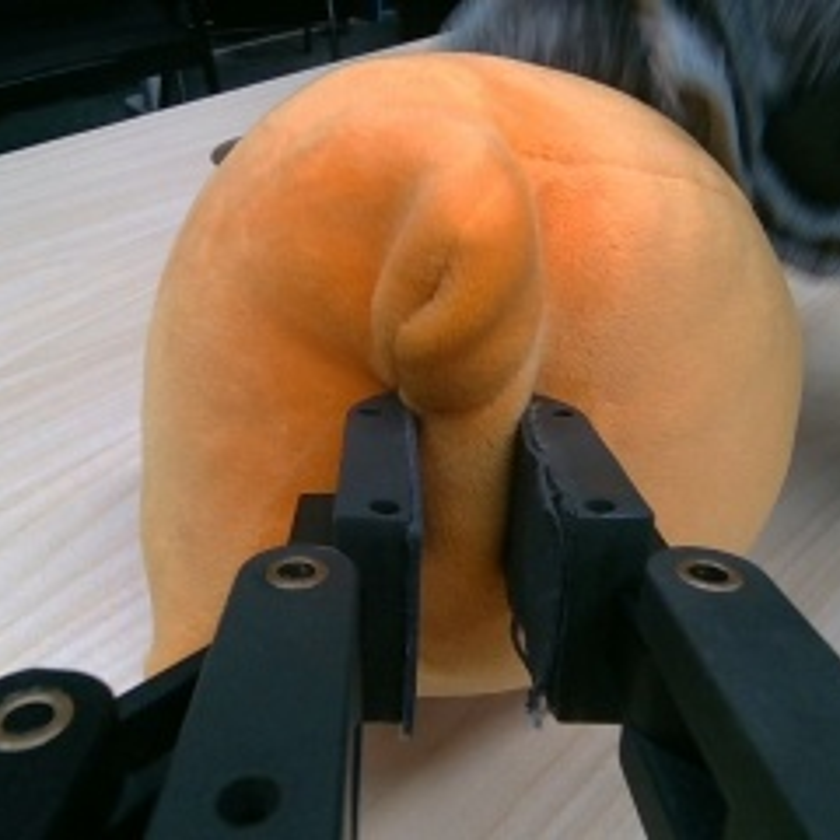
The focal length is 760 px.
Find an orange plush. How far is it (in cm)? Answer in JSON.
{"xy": [470, 243], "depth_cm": 8.8}
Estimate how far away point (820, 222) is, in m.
0.159
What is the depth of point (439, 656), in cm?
10.4
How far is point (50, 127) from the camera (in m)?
1.704
